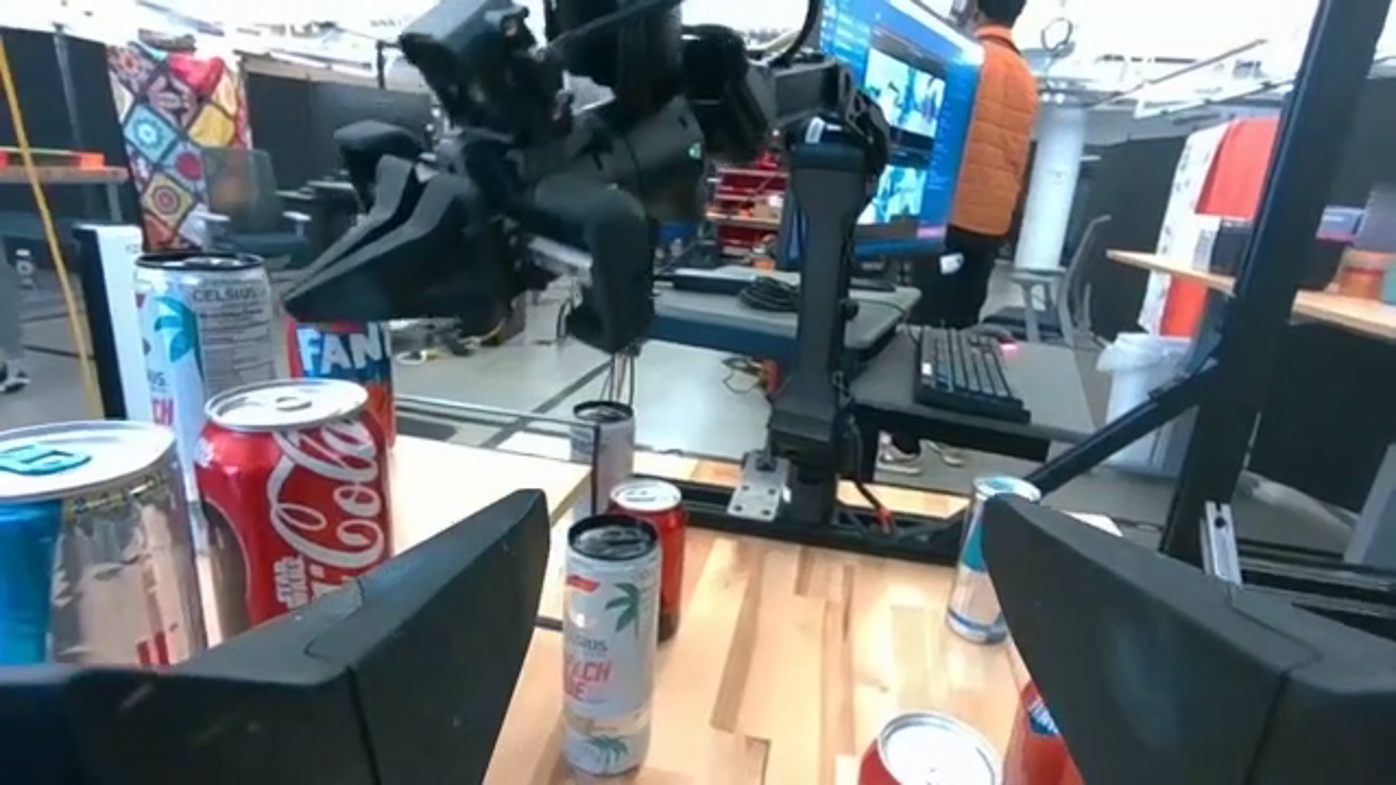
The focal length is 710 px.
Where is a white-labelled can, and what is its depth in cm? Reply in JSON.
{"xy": [614, 541], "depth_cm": 40.8}
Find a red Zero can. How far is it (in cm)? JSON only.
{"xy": [293, 450], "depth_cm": 24.5}
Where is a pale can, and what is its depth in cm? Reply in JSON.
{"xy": [99, 574], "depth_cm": 17.3}
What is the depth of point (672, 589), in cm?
55.2
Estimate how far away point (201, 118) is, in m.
4.642
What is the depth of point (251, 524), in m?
0.245
